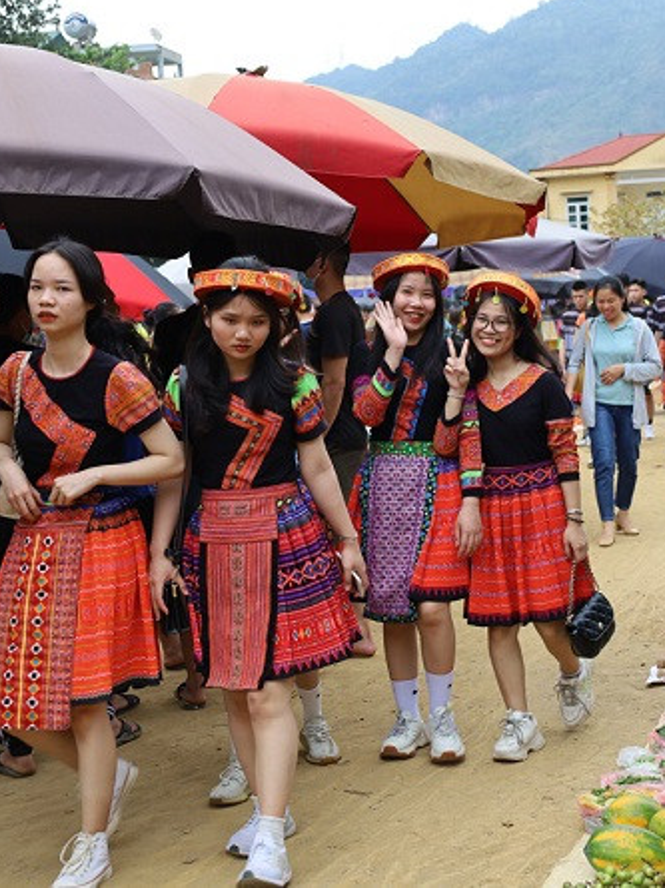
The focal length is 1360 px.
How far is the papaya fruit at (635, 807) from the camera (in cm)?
450.0
